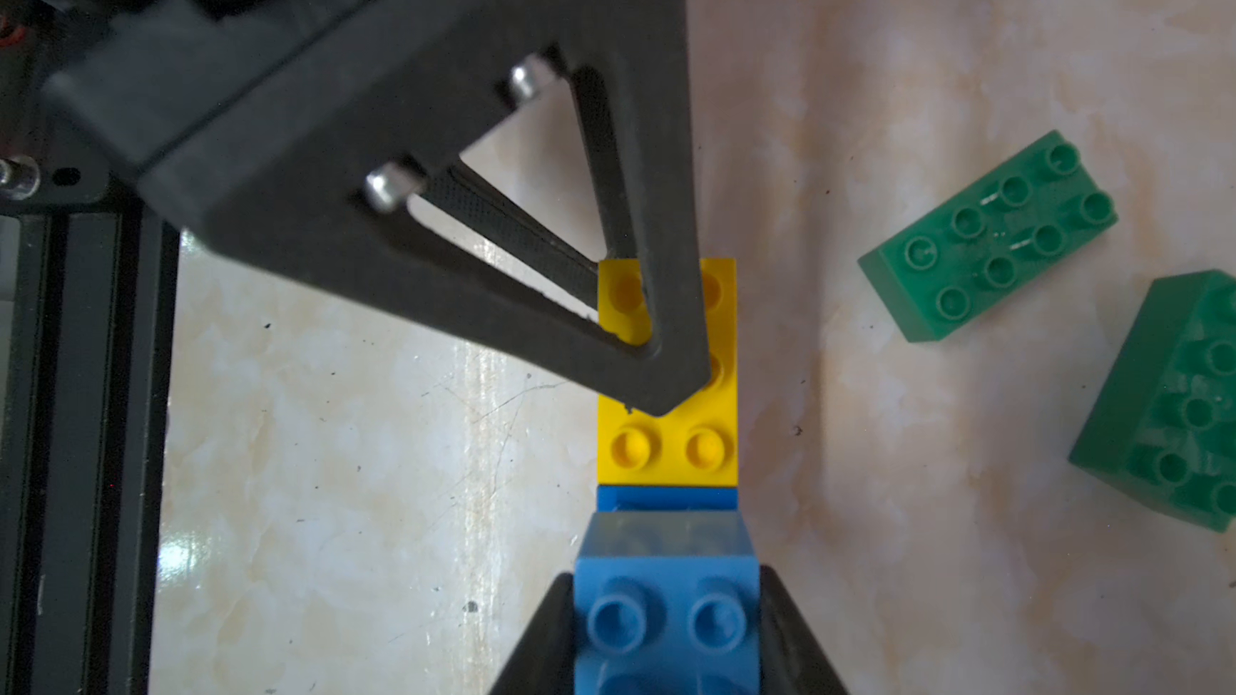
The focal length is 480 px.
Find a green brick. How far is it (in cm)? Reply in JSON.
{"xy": [1034, 209], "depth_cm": 14.6}
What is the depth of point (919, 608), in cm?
15.6
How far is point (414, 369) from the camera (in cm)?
17.1
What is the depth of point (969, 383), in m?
0.160
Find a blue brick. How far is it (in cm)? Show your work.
Position in the image: (620, 497)
Endpoints: (597, 497), (737, 497)
Size in pixels = 737 - 597 = 140 px
Real size ≈ 3.0 cm
Depth = focal length × real size / size in pixels = 480 × 3.0 / 140 = 10.3 cm
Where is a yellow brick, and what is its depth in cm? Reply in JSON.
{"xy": [677, 447], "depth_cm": 10.5}
